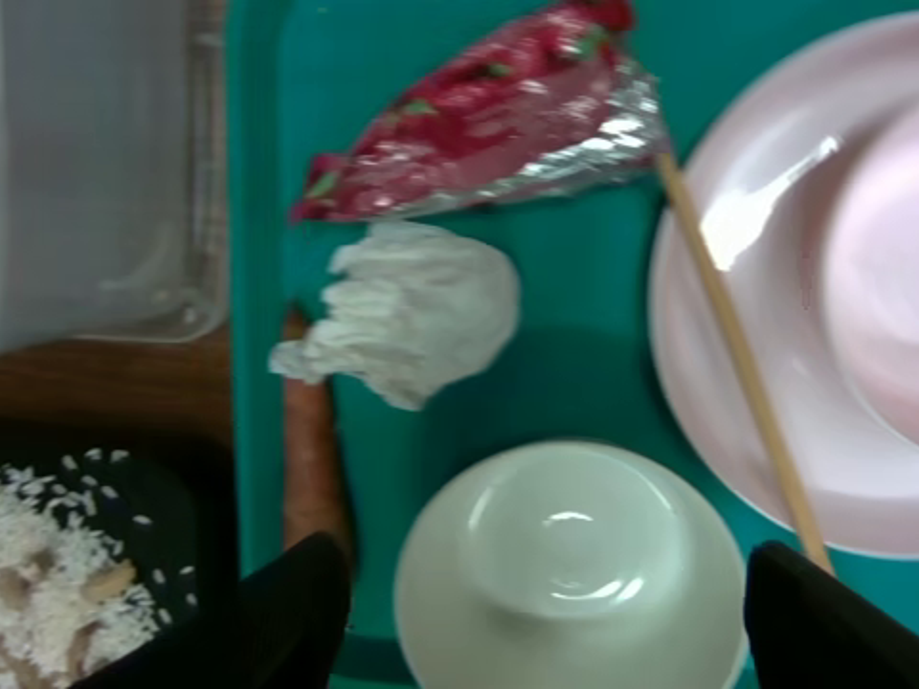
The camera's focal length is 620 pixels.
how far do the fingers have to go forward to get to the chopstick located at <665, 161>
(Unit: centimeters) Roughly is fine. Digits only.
14
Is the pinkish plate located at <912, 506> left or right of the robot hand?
right
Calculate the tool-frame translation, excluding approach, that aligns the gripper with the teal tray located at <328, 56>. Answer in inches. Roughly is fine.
3 to the left, 3 up
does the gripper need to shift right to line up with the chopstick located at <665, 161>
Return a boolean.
True
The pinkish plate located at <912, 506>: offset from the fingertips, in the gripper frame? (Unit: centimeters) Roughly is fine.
14 to the right, 8 down, 11 forward
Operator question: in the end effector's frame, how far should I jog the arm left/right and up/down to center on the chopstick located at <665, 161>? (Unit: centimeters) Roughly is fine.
4 to the right, 4 up
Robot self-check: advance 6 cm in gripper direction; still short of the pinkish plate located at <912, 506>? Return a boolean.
True
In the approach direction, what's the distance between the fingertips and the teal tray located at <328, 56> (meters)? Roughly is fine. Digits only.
0.19
